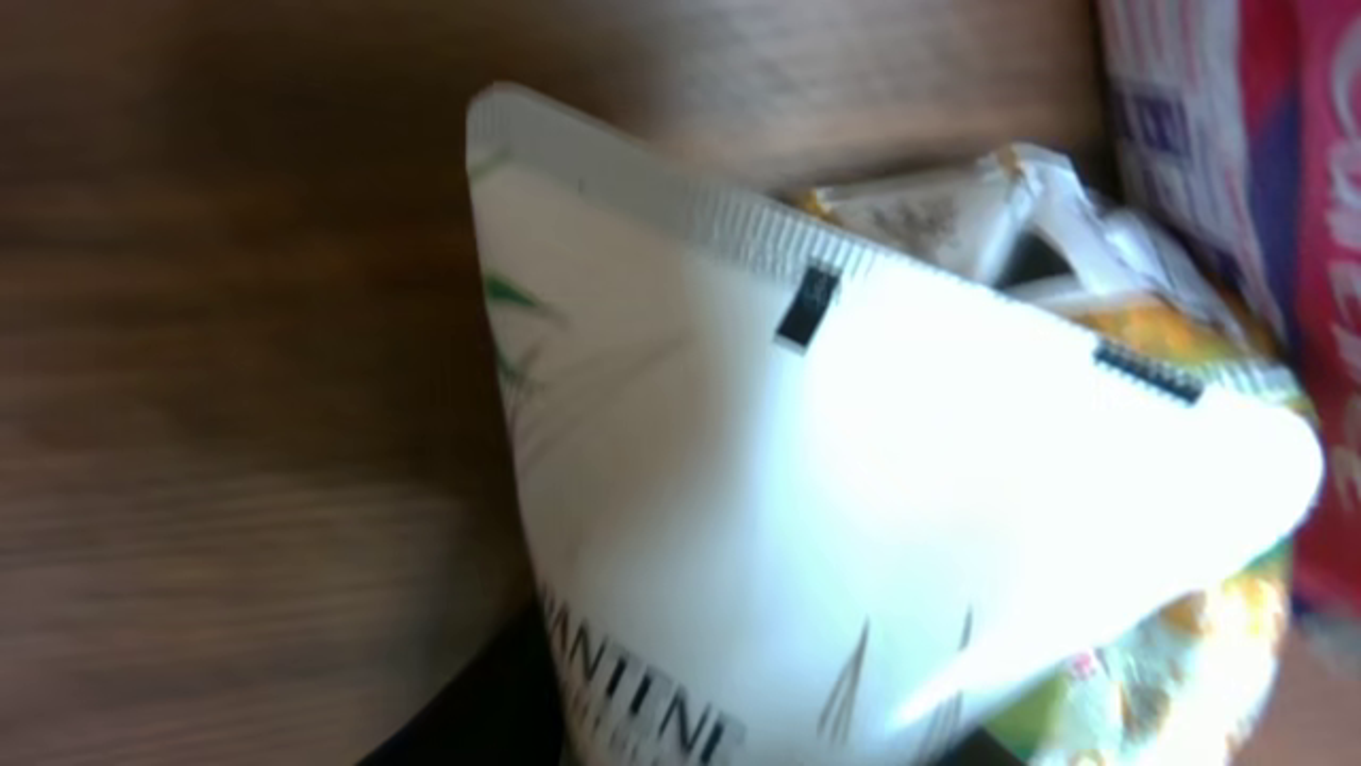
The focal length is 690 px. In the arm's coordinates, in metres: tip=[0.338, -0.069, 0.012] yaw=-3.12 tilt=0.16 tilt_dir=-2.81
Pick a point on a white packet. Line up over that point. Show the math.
White packet: pixel (843, 456)
Where the gripper would land: (659, 541)
Gap right in the image: about 0.011 m
Gap up in the image: about 0.041 m
Image right, in the arm's axes = (cos(yaw), sin(yaw)) = (cos(-3.12), sin(-3.12)) = (-1.000, -0.022)
Image up, in the arm's axes = (-sin(yaw), cos(yaw)) = (0.022, -1.000)
Move = gap right * image right + gap up * image up = 0.011 * (-1.000, -0.022) + 0.041 * (0.022, -1.000) = (-0.010, -0.041) m
Goal = tip + move = (0.338, -0.069) + (-0.010, -0.041) = (0.328, -0.110) m
Length of the move = sqrt((-0.010)^2 + (-0.041)^2) = 0.042 m
Lined up before moving (within 0.02 m)? 0.042 >= 0.02, so no
